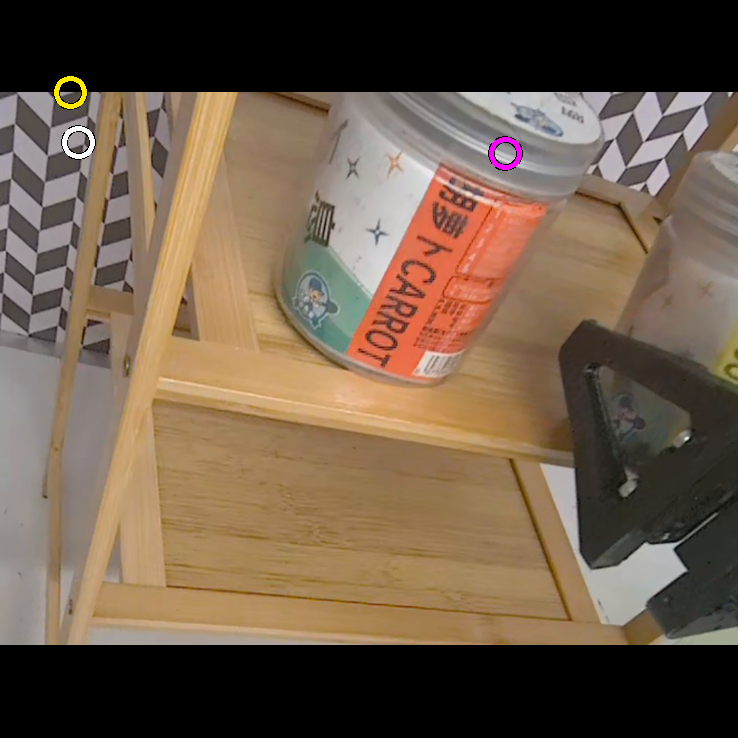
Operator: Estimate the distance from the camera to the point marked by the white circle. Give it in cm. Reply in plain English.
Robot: The depth at the point marked by the white circle is 56.6 centimeters.
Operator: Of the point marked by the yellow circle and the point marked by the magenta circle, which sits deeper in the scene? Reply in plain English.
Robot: Between the point marked by the yellow circle and the point marked by the magenta circle, the one lying at greater depth is the point marked by the yellow circle.
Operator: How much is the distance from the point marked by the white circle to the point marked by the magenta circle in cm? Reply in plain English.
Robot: The point marked by the white circle and the point marked by the magenta circle are 41.5 centimeters apart.
